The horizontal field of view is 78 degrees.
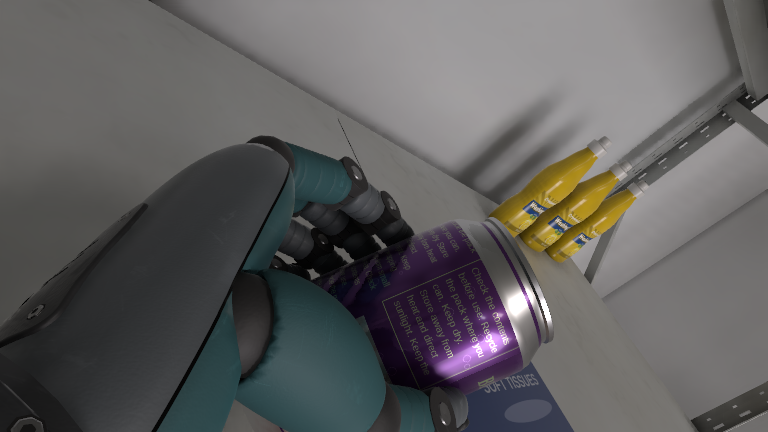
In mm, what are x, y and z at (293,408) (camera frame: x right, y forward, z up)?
(-19, 101, -40)

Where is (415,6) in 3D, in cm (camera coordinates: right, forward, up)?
(4.1, 62.6, 27.4)

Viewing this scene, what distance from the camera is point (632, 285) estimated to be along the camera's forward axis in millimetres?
1729

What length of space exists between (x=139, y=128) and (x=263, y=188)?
25.7 cm

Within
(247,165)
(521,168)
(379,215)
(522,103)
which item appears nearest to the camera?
(247,165)

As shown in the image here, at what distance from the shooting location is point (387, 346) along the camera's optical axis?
16.5 cm

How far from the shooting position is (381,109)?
28.95 inches

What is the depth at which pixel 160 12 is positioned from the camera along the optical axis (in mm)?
465

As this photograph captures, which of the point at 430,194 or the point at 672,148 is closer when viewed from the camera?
the point at 430,194

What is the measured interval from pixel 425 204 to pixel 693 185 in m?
1.060

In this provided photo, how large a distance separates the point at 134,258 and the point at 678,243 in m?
1.872

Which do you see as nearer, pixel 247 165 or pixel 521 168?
pixel 247 165

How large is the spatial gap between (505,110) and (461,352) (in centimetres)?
73.2

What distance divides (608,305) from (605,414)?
50.83 inches

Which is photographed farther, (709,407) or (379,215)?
(709,407)

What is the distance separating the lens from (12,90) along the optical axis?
0.889ft

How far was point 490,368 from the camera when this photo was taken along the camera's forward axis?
0.171 meters

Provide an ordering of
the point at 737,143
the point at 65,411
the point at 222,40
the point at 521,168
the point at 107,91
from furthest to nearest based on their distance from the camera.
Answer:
the point at 737,143 > the point at 521,168 > the point at 222,40 > the point at 107,91 > the point at 65,411

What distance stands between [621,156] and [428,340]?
42.18 inches

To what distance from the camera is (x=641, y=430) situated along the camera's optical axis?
25.88 inches

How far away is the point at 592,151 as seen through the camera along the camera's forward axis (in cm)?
75.7

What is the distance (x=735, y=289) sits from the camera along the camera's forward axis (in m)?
1.528

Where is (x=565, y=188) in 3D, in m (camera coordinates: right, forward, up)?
(0.294, 0.775, 0.045)
